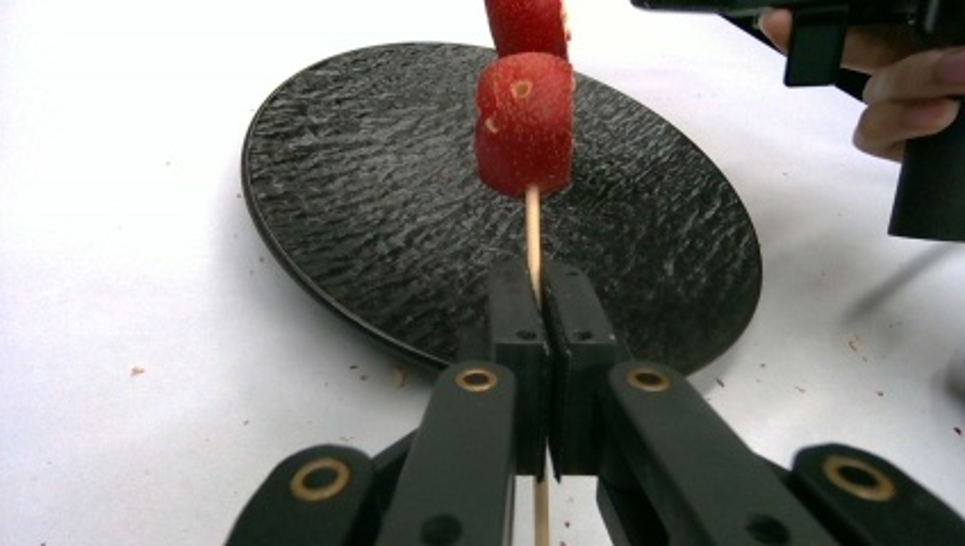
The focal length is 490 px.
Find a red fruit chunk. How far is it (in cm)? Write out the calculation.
Position in the image: (524, 89)
Endpoints: (523, 53), (523, 192)
Apparent size = 192 − 53 = 139 px
Real size ≈ 2.9 cm
Depth = focal length × real size ÷ apparent size = 490 × 2.9 ÷ 139 = 10.2 cm
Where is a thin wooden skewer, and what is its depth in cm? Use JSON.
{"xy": [538, 490], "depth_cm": 8.7}
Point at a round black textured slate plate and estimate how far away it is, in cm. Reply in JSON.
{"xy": [388, 228], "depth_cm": 17.5}
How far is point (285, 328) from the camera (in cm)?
15.4
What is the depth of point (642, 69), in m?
0.364
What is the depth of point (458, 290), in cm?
16.3
